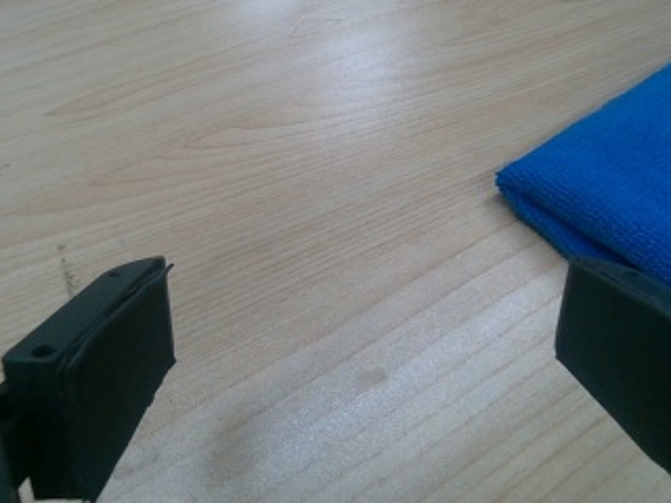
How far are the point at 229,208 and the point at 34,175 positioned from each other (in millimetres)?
86

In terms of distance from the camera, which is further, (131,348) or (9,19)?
(9,19)

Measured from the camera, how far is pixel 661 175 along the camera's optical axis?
0.155 meters

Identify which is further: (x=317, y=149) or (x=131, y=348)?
(x=317, y=149)

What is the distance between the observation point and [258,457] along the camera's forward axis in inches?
4.87

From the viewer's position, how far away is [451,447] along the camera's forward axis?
12.6cm

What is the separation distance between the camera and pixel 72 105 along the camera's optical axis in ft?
0.678

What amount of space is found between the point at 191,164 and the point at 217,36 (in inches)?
3.75

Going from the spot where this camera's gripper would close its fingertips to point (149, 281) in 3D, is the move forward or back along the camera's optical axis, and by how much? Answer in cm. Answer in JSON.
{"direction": "back", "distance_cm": 2.9}

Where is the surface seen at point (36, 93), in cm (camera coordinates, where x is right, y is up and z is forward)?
(-14.4, 7.7, 21.2)

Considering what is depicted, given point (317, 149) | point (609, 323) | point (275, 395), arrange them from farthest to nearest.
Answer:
point (317, 149)
point (275, 395)
point (609, 323)

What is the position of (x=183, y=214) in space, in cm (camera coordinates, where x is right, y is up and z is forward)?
(-5.8, 1.4, 17.1)

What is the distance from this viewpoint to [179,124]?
0.653ft

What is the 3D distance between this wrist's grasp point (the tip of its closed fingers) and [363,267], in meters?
0.045

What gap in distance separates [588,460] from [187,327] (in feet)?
0.400

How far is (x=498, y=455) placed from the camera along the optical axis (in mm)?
125

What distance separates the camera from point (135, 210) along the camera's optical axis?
0.171 metres

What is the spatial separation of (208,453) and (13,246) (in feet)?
0.356

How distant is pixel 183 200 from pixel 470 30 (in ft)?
0.577

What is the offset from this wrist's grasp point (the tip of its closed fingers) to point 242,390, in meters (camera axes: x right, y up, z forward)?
(-0.032, -0.034, 0.020)

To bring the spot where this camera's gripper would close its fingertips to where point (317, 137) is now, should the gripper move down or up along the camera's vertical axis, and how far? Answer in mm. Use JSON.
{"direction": "up", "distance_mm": 56}

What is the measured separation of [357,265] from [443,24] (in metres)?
0.162

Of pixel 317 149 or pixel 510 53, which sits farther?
pixel 510 53

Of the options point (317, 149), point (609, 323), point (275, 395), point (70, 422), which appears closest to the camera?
point (70, 422)

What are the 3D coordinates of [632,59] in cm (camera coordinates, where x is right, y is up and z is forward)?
(14.5, 9.4, 22.8)

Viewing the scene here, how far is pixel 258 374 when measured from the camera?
0.137 metres

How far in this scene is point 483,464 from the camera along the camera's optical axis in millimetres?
124
